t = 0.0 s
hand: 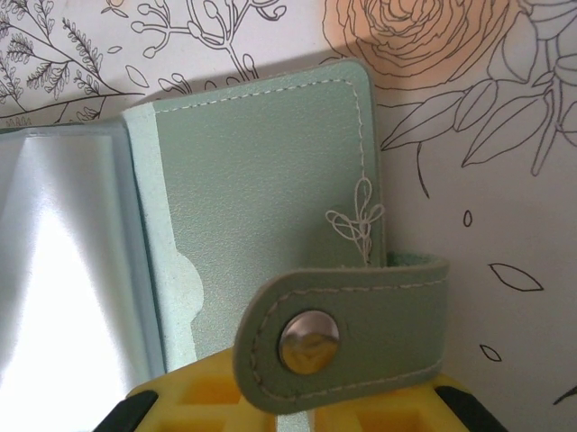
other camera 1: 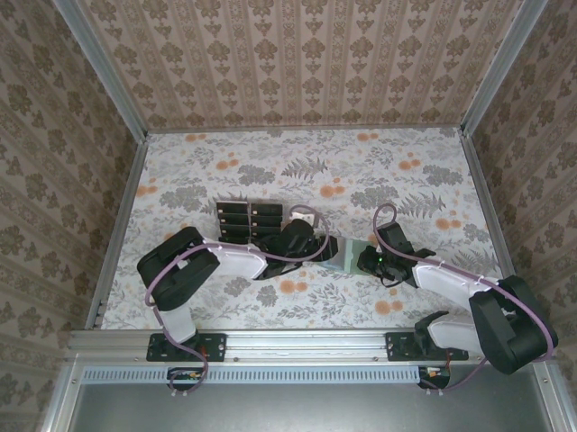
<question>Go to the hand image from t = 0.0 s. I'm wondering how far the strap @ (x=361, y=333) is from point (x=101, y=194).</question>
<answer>0.08 m</answer>
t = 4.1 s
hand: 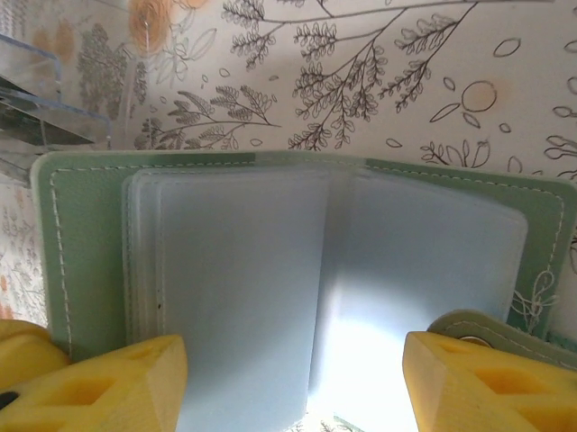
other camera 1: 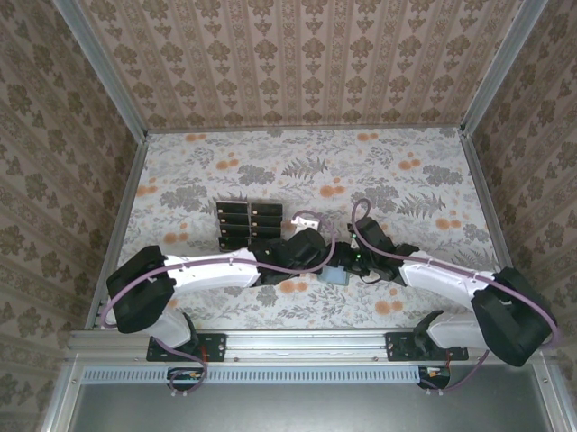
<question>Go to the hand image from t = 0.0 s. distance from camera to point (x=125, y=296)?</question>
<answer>0.10 m</answer>
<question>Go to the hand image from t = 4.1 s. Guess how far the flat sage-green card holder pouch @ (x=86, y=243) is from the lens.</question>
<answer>0.08 m</answer>
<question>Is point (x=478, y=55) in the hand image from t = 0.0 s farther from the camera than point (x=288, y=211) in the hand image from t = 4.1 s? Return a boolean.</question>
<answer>false</answer>
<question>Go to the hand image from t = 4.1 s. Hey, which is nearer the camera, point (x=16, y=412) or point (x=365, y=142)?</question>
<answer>point (x=16, y=412)</answer>
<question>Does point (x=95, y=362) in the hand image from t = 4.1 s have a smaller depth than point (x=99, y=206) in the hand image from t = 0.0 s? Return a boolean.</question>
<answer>true</answer>
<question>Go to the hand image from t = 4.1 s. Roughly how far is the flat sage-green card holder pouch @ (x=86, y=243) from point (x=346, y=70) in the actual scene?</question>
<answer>0.10 m</answer>
